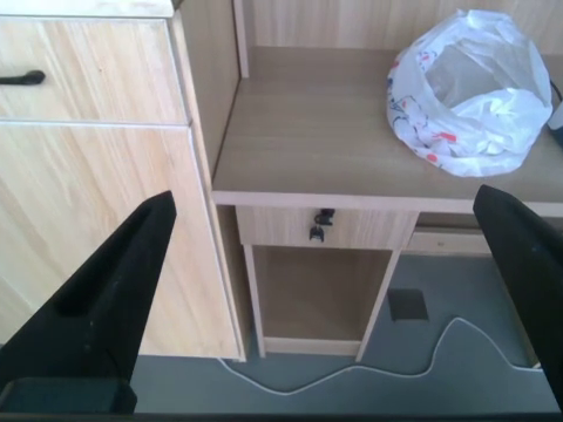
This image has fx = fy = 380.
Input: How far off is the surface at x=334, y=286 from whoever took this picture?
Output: 100.7 cm
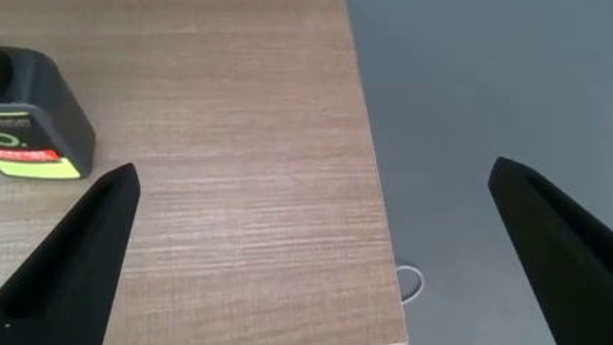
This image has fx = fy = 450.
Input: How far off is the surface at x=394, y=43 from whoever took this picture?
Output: 134.4 cm
